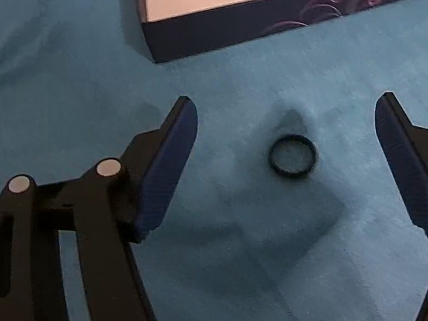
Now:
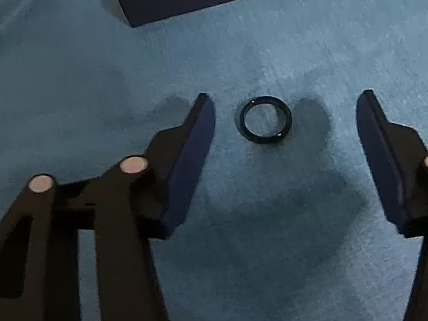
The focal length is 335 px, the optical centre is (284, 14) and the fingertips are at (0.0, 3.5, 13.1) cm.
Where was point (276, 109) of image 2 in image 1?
[301, 146]
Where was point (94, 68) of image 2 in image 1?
[120, 104]
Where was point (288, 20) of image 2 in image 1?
[309, 59]
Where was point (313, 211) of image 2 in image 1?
[337, 238]
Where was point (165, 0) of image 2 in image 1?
[190, 38]
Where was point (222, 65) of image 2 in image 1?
[247, 103]
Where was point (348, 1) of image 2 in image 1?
[364, 40]
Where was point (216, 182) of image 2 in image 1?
[247, 215]
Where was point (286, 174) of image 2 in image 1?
[312, 206]
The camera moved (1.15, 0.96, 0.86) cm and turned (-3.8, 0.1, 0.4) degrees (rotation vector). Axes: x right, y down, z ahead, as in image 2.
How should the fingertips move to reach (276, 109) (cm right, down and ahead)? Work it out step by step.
Match in image 1: (301, 146)
Lens distortion: small
Without the rotation = (301, 146) rotated by (3.8, -0.1, -0.4) degrees = (301, 121)
Disparity in x = 301 − 276 = 25 px
Pixels from centre = 301 − 284 = 17 px
Depth = (focal length × move right − pixels from centre × move ahead) ÷ disparity = (335 × 1.15 − 17 × 0.86) ÷ 25 = (385.25 − 14.62) ÷ 25 = 370.63 ÷ 25 = 14.8 cm
Right of the camera ≈ -0.4 cm
Down from the camera ≈ 4.4 cm
From the fingertips = (right, down, depth) − fingertips = (-0.4, 4.4, 14.8) − (0.0, 3.5, 13.1) = (-0.4, 0.9, 1.7) cm
Is that point where the fingertips would close? maybe
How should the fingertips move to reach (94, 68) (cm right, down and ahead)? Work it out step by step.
Match in image 1: (120, 104)
Lens distortion: too large to triangulate
Depth ≈ 15.0 cm
Right of the camera ≈ -9.8 cm
Down from the camera ≈ 2.8 cm
From the fingertips = (right, down, depth) − fingertips = (-9.8, 2.8, 15.0) − (0.0, 3.5, 13.1) = (-9.8, -0.7, 1.9) cm
Is that point where the fingertips would close? no
